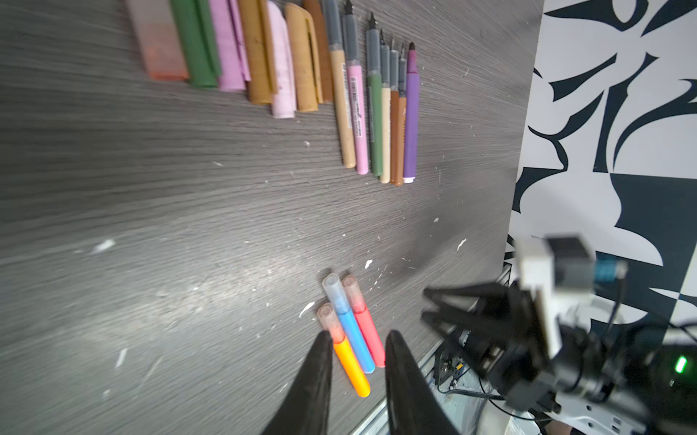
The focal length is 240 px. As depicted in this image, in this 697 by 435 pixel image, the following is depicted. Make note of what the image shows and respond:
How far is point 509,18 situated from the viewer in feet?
1.30

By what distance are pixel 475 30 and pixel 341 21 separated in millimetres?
244

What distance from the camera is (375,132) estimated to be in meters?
0.22

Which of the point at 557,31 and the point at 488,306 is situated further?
the point at 557,31

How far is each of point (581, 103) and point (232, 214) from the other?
72.7 centimetres

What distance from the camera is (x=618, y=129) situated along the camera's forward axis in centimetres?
50.4

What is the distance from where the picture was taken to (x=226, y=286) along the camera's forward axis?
0.16 metres

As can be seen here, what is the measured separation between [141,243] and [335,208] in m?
0.13

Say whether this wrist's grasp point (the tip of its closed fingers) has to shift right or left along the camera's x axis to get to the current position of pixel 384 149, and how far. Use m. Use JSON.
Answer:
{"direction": "right", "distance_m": 0.025}

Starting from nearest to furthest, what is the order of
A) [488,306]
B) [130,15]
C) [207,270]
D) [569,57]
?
[130,15] → [207,270] → [488,306] → [569,57]

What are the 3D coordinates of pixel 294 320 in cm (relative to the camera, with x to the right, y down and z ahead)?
(-5.2, 8.8, 20.1)

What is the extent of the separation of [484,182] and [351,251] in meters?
0.33

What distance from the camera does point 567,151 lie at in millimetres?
569

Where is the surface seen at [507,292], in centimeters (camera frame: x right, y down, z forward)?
(15.3, 8.1, 24.9)

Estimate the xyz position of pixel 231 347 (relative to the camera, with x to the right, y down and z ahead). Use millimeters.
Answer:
(-87, 90, 167)

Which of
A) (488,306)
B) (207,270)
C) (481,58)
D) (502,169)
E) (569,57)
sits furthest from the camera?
(569,57)

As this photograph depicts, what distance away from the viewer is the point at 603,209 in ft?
1.77

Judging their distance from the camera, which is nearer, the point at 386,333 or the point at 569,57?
the point at 386,333

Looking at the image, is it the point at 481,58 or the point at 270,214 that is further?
the point at 481,58

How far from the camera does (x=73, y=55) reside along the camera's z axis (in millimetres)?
99

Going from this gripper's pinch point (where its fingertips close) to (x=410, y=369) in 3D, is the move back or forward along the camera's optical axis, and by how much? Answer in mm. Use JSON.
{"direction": "back", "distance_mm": 22}

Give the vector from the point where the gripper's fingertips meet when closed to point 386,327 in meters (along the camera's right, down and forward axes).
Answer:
(0.037, 0.087, 0.206)

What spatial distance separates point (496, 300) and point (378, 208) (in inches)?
5.98

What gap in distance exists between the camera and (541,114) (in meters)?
0.59

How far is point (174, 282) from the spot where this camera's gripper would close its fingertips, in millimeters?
113

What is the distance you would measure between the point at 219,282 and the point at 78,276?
0.06 m

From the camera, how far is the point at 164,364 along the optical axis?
0.464 feet
